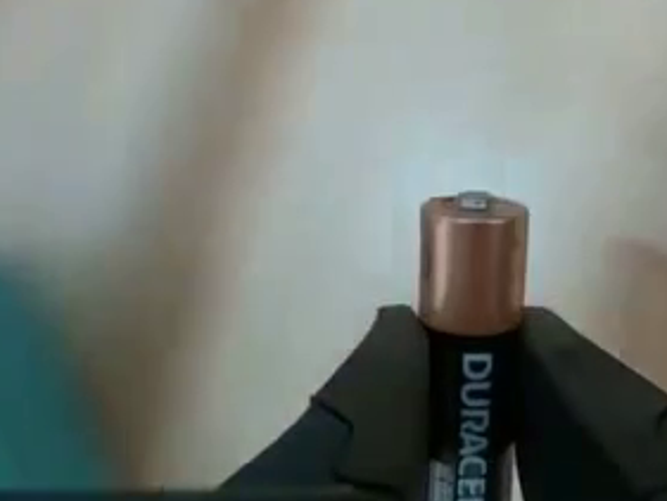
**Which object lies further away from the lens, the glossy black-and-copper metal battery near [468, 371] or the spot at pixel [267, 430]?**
the spot at pixel [267, 430]

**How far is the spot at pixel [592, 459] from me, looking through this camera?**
6.7 cm

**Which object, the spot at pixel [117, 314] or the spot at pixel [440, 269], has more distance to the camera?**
the spot at pixel [117, 314]

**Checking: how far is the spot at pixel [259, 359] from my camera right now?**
19.2 cm

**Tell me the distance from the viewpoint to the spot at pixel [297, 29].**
19.1 cm

